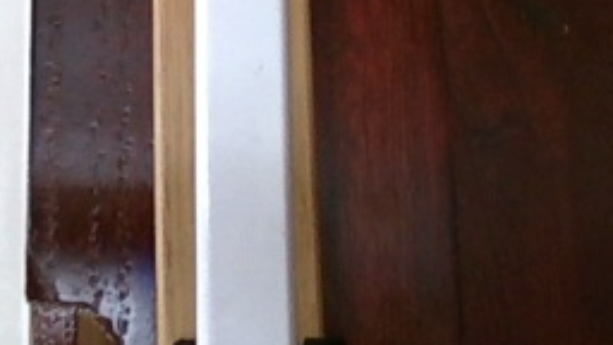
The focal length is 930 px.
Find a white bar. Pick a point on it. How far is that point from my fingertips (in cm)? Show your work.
Where the fingertips would meet: pixel (249, 344), depth ≈ 16.3 cm
White bar: pixel (245, 286), depth ≈ 13.9 cm
Forward = object depth − fingertip depth = 13.9 − 16.3 = -2.4 cm
Right of the fingertips ≈ 0.1 cm
Down from the fingertips ≈ -1.7 cm
Distance = √(forward² + right² + down²) = √((-2.4)² + 0.1² + (-1.7)²) = 2.9 cm
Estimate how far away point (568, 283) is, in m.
0.265
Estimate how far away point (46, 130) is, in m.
0.173
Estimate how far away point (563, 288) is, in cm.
26.5
